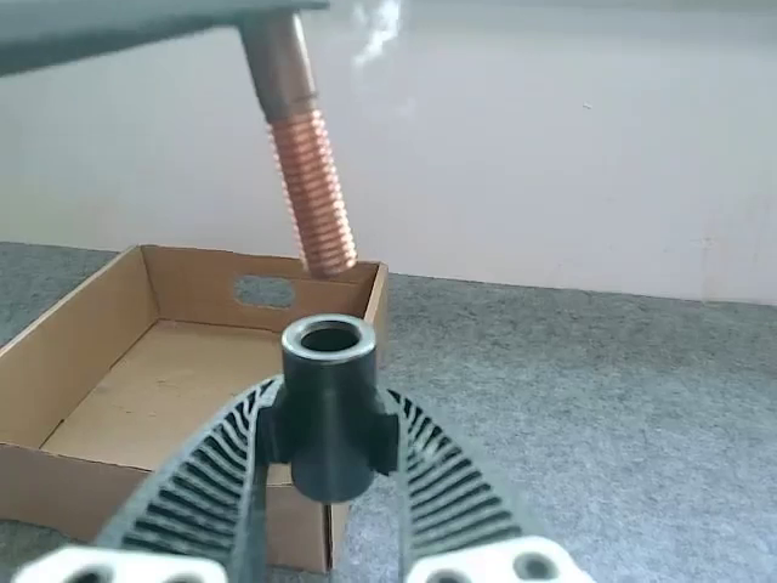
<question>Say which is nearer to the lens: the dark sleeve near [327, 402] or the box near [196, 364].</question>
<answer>the dark sleeve</answer>
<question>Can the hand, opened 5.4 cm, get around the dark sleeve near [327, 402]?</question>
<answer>yes</answer>
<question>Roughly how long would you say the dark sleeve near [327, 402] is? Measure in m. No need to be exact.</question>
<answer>about 0.04 m</answer>
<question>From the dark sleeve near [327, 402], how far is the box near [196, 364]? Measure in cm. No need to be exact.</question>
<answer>about 29 cm</answer>
